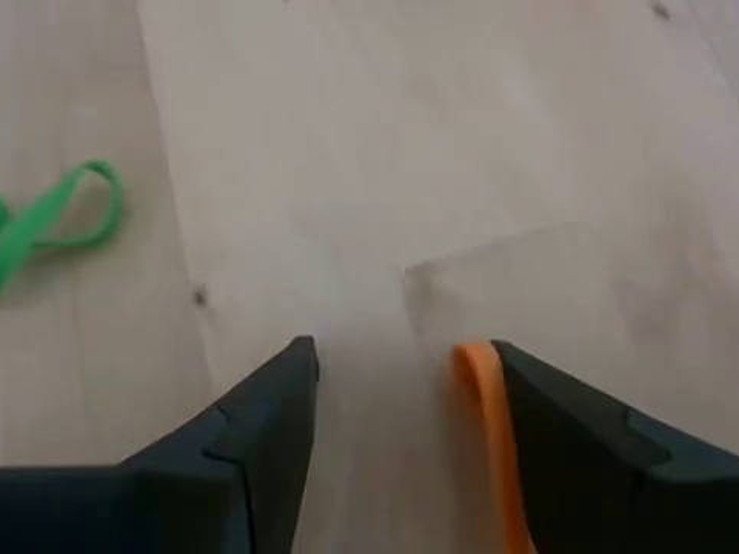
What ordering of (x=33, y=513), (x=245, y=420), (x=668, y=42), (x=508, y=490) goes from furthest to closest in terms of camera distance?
(x=668, y=42) → (x=508, y=490) → (x=245, y=420) → (x=33, y=513)

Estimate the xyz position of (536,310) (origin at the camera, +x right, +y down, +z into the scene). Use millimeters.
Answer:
(33, 6, 98)

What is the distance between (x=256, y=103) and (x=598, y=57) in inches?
2.91

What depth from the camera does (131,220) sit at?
0.098 metres

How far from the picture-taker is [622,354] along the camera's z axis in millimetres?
98

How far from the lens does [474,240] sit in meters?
0.100

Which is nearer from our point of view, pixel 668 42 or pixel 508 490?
pixel 508 490

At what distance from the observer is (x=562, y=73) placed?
0.107m

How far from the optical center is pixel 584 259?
0.330ft

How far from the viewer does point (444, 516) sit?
91mm

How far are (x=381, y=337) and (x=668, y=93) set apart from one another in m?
0.081

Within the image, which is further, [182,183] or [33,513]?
[182,183]

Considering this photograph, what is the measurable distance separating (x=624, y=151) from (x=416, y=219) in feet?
0.152

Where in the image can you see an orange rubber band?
(488, 416)

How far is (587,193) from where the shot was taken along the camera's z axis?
0.103 metres

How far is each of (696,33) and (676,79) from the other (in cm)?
1.3

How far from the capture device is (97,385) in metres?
0.093

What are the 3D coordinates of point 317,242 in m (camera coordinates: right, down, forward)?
(-0.010, -0.007, 0.099)
